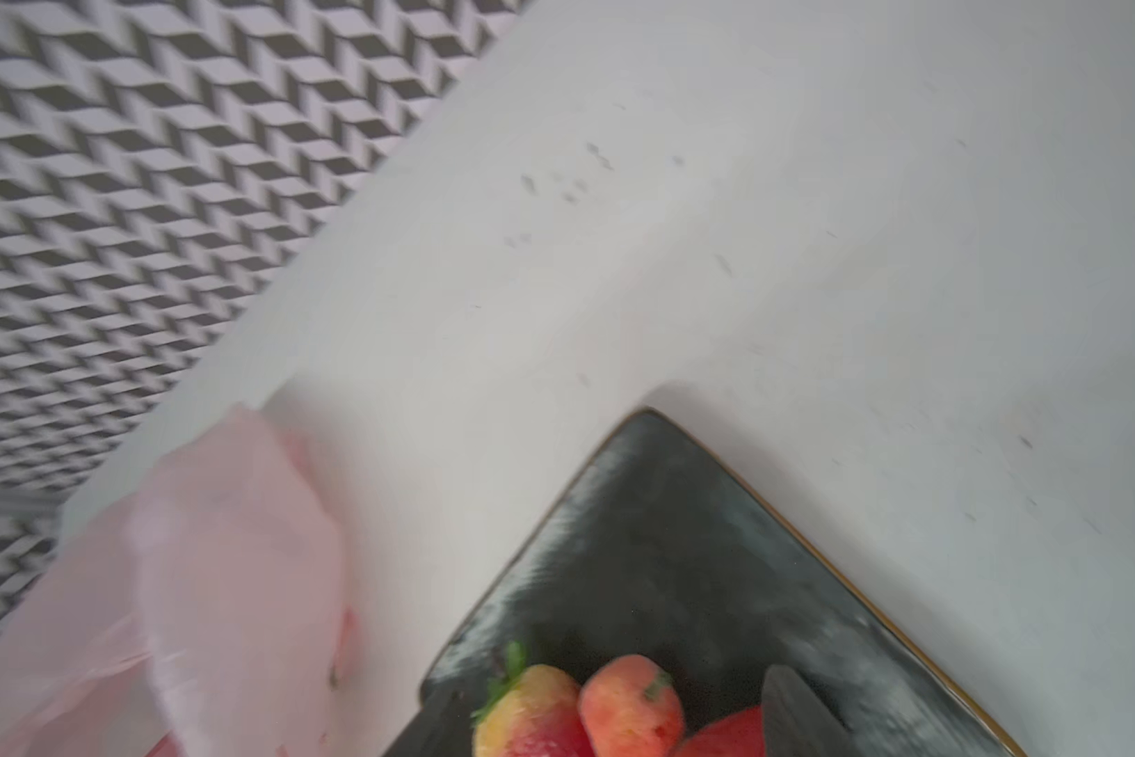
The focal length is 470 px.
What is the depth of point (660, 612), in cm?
20.6
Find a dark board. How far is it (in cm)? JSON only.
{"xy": [662, 566], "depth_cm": 21.0}
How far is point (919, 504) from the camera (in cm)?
18.0
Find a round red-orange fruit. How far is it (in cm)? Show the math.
Location: (630, 705)
Endpoints: (588, 735), (678, 698)
Size in pixels = sqrt((678 - 588)^2 + (735 - 698)^2) = 97 px
Actual size: about 3.7 cm
Distance = focal length * actual size / size in pixels = 470 * 3.7 / 97 = 17.9 cm
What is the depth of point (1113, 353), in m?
0.164
